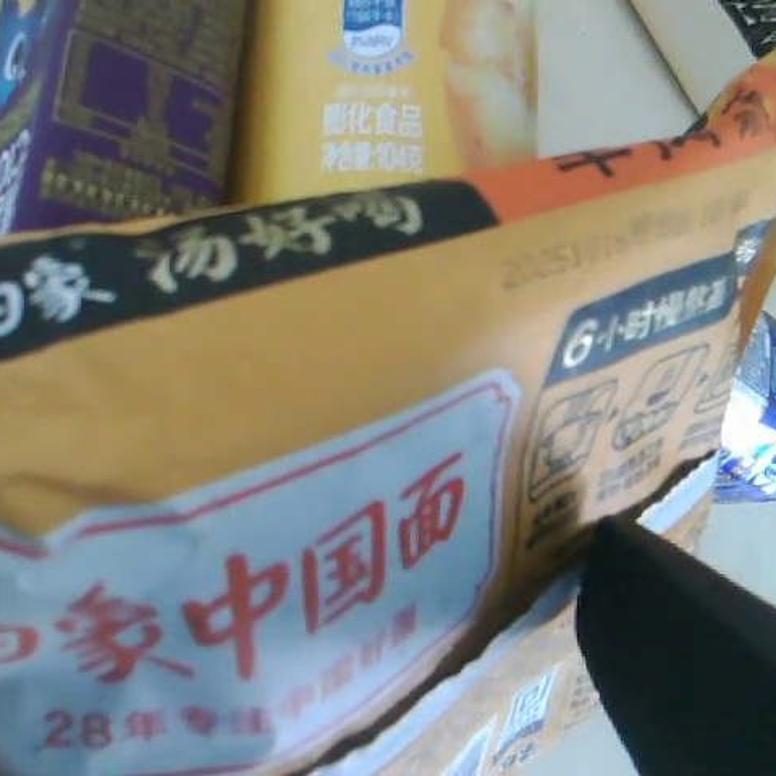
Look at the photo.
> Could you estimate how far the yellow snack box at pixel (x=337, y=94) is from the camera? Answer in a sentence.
That's 13.1 cm.
